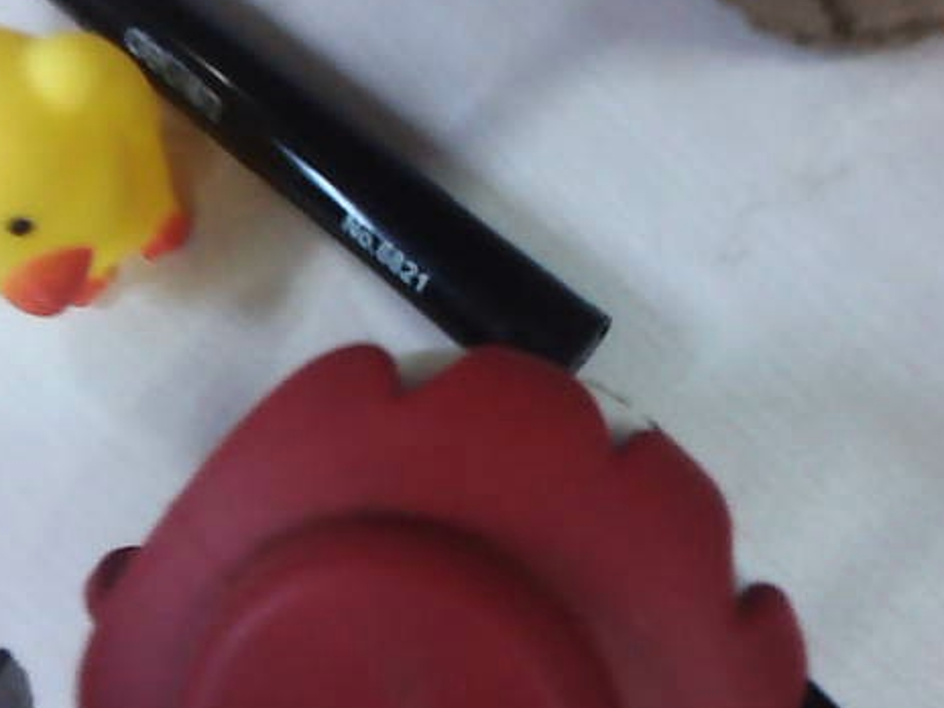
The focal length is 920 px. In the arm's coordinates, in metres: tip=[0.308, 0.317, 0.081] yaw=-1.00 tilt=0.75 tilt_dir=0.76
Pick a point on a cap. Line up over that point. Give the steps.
Cap: pixel (444, 623)
Spot straight below the gripper: (391, 656)
Error right in the picture ≈ 0.011 m
Error up in the picture ≈ 0.007 m
Picture right, in the arm's axes = (cos(yaw), sin(yaw)) = (cos(-1.00), sin(-1.00)) = (0.540, -0.841)
Picture up, in the arm's axes = (-sin(yaw), cos(yaw)) = (0.841, 0.540)
Move = error right × picture right + error up × picture up = 0.011 × (0.540, -0.841) + 0.007 × (0.841, 0.540) = (0.012, -0.005) m
Target = tip + move = (0.308, 0.317) + (0.012, -0.005) = (0.320, 0.312) m
Length of the move = √(0.012² + (-0.005)²) = 0.013 m
Lined up before the move (within 0.02 m)? 0.013 < 0.02, so yes
